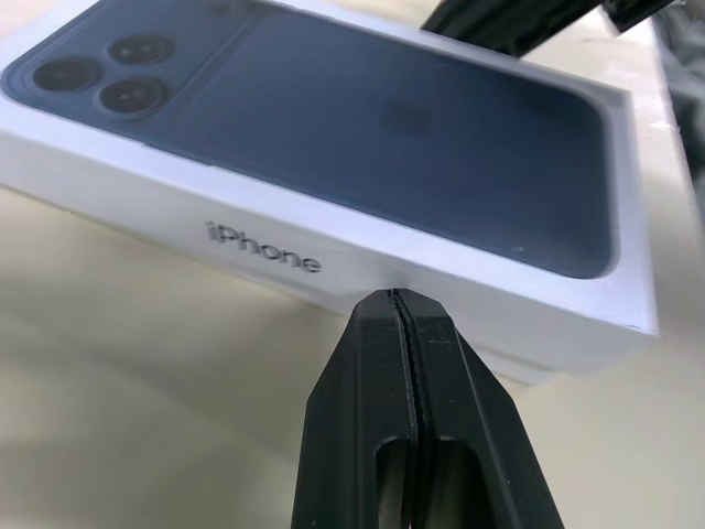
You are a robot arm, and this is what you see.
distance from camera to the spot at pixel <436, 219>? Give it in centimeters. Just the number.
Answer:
10
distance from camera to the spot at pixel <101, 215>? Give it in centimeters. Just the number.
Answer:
11
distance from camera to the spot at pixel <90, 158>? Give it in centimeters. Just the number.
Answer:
9
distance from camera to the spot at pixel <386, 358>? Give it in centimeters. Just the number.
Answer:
7
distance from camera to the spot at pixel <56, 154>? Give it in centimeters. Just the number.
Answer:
10
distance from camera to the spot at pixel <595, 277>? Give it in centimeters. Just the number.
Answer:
9
